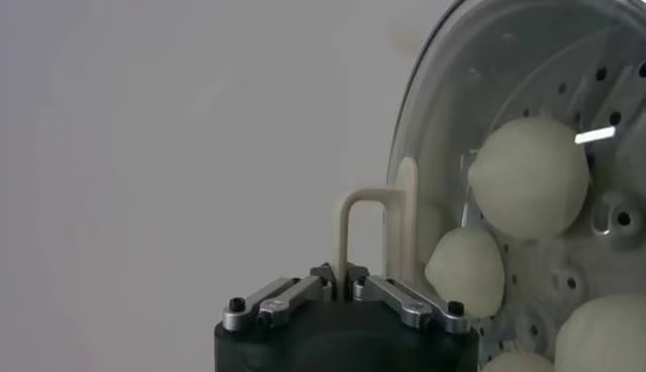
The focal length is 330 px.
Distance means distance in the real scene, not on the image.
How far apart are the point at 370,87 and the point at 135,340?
1.749 feet

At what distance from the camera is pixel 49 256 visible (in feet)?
1.651

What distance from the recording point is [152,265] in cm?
50.4

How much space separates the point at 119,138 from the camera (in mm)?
514

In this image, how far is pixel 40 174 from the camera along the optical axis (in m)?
0.510

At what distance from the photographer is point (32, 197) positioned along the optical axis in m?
0.507

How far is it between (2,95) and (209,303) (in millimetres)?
453

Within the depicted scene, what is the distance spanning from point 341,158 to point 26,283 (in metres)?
0.517

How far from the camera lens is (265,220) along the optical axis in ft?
1.674

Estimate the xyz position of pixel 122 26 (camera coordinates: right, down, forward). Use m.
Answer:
(-0.319, -0.253, 0.518)

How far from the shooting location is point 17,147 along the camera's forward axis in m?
0.510

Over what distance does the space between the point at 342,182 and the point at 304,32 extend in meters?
0.246

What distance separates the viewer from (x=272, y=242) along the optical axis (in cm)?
50.9

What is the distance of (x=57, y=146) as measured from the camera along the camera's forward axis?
512 millimetres

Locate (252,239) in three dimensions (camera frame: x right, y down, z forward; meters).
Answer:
(-0.110, 0.078, 0.508)

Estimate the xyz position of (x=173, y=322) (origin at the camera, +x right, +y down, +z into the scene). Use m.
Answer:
(-0.230, 0.204, 0.499)

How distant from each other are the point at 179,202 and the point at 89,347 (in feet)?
0.842

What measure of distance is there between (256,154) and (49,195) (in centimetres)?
32.7
